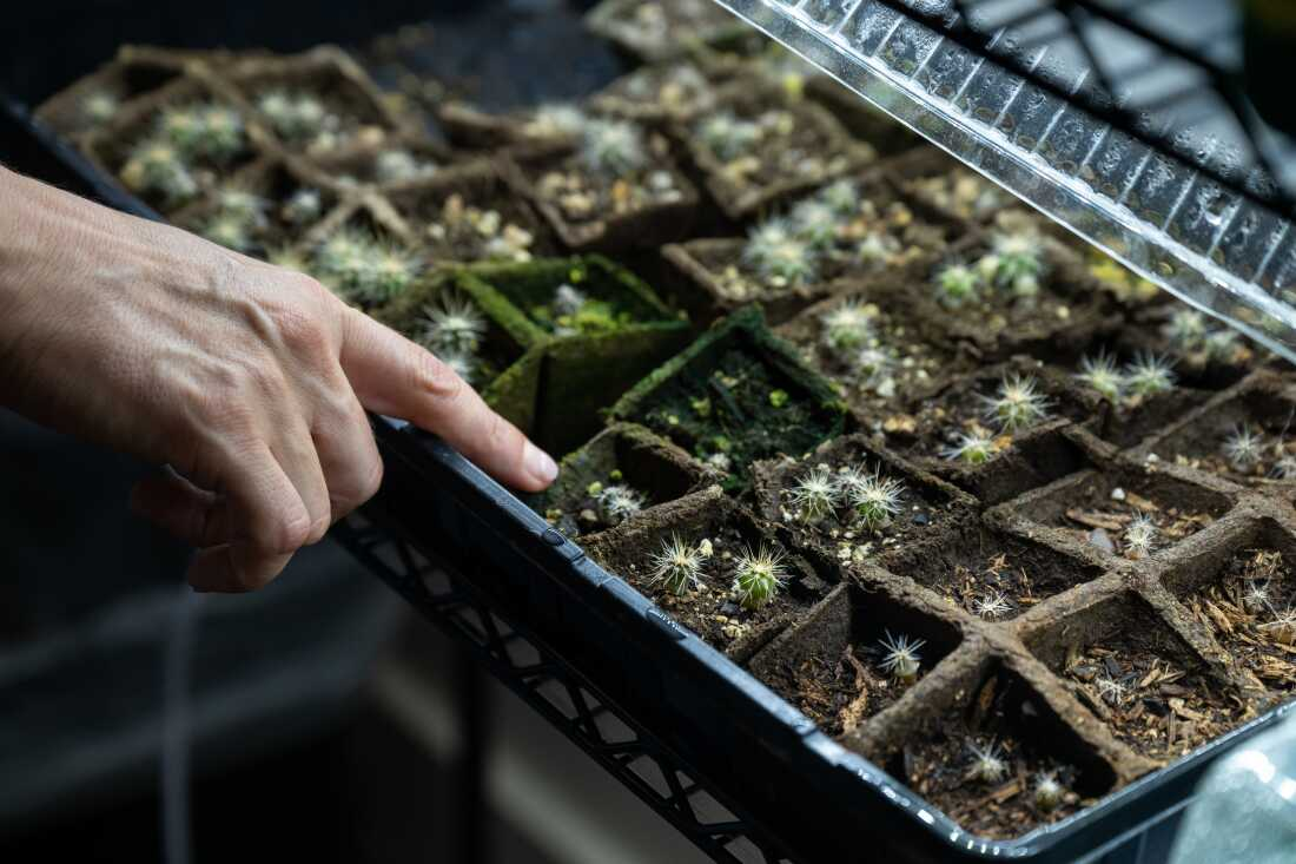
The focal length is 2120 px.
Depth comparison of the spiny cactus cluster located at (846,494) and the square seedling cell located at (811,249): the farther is the square seedling cell.
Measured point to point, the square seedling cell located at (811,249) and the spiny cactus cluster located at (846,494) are 0.13 m apart.
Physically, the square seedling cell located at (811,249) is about 0.08 m in length.
